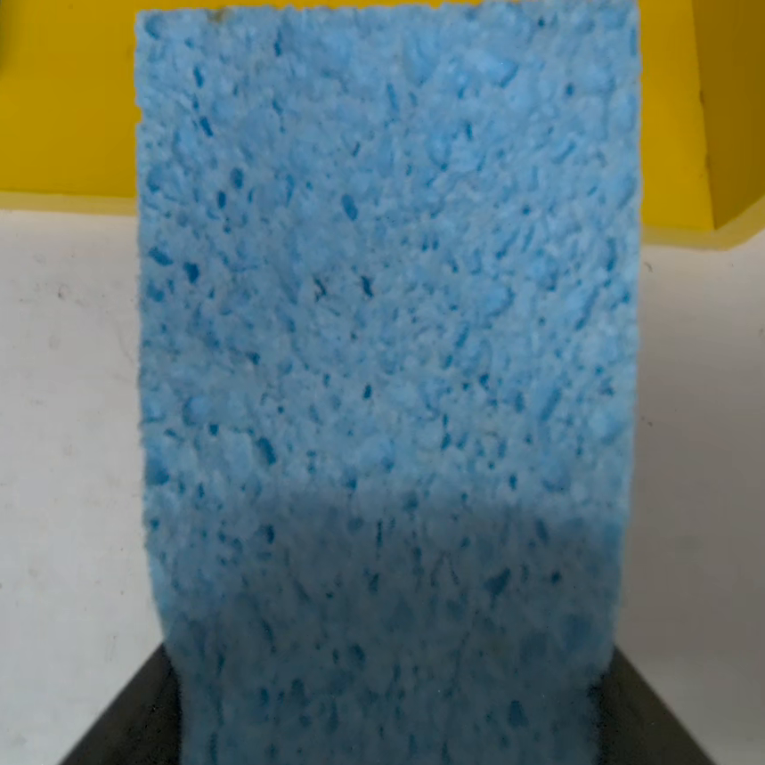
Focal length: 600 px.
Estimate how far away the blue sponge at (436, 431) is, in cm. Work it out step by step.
Real size ≈ 7.0 cm
Edge pixels: (143, 431), (631, 431)
Apparent size = 631 - 143 = 488 px
Depth = focal length × real size / apparent size = 600 × 7.0 / 488 = 8.6 cm
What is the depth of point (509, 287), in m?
0.09
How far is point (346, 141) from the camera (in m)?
0.09
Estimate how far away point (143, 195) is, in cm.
8.9
